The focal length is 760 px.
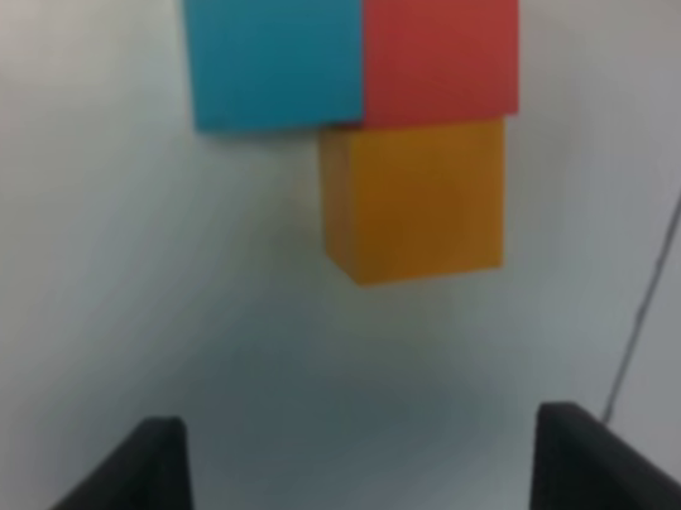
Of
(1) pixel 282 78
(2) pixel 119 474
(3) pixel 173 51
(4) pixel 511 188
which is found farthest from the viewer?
(4) pixel 511 188

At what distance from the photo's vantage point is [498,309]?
25.0 cm

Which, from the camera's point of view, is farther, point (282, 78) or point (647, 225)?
point (647, 225)

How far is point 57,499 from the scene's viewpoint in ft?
0.735

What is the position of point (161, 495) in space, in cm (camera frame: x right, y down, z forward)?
(-2.4, 3.2, 10.1)

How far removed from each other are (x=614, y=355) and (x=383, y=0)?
15.5 cm

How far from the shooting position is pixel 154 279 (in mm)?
217

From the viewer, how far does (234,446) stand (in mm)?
236

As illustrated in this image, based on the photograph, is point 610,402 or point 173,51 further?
point 610,402

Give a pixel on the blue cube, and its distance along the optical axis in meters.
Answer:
(273, 38), 0.168 meters

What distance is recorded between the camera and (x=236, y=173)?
0.217 metres

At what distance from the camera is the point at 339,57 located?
17.3 cm

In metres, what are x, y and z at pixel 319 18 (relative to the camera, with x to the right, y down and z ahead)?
(-0.005, -0.053, 0.170)

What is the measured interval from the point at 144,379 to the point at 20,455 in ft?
0.132

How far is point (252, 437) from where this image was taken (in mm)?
236

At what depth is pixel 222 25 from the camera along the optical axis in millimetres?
165

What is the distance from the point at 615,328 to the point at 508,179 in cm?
6.8

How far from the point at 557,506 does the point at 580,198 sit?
158 mm
